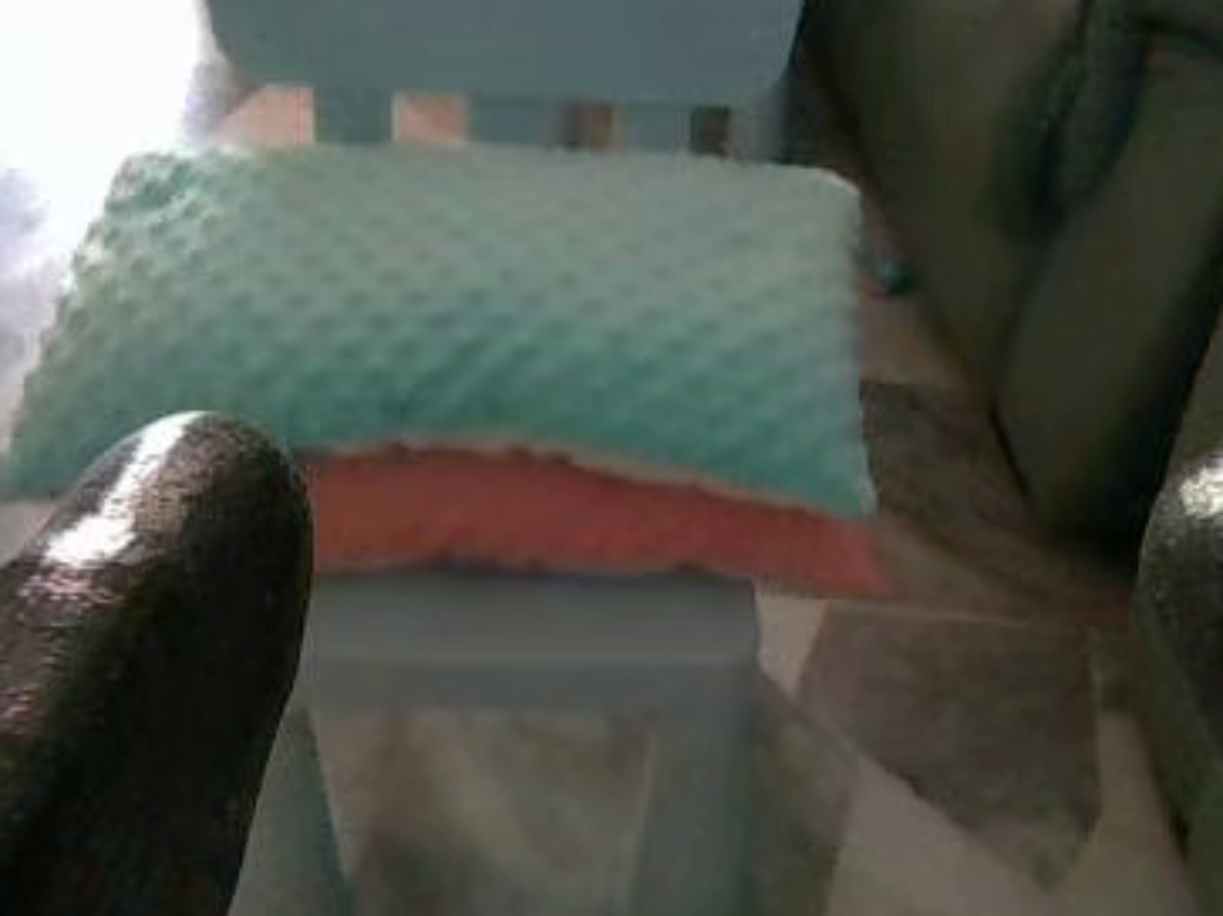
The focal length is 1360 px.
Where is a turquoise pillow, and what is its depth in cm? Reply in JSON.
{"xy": [618, 308], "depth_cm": 66.0}
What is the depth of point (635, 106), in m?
0.839
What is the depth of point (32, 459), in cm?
64.7
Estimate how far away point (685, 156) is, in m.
0.800
